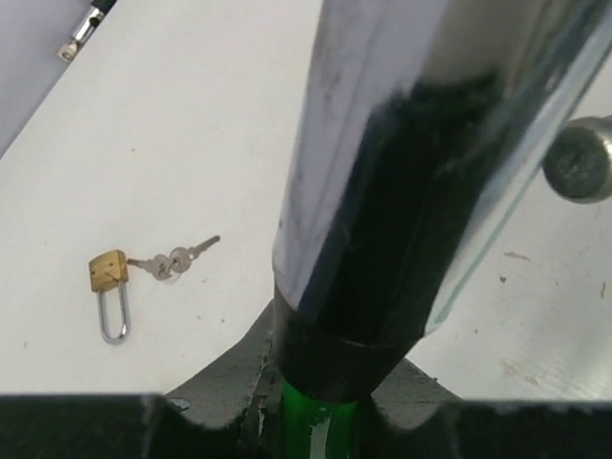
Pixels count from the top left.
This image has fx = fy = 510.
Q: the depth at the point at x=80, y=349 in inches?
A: approx. 15.8 inches
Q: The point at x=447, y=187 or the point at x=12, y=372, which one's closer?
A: the point at x=447, y=187
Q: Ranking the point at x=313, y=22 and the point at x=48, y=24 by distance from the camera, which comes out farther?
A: the point at x=48, y=24
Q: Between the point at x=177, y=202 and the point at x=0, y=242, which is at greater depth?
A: the point at x=0, y=242
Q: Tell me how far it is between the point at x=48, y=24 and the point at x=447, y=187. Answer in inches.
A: approx. 22.9 inches
